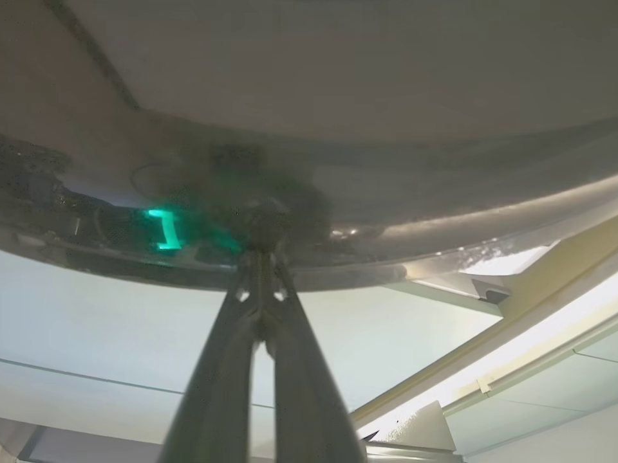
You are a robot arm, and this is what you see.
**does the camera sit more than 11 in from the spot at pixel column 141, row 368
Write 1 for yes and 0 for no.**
1

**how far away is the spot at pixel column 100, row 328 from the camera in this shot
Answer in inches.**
16.2 in

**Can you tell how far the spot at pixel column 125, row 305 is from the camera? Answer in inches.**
14.4 in

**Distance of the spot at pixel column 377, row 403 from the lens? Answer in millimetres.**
572 mm

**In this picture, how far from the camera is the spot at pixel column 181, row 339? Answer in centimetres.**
42.2 cm

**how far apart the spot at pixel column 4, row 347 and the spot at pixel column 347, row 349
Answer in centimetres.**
57.3 cm

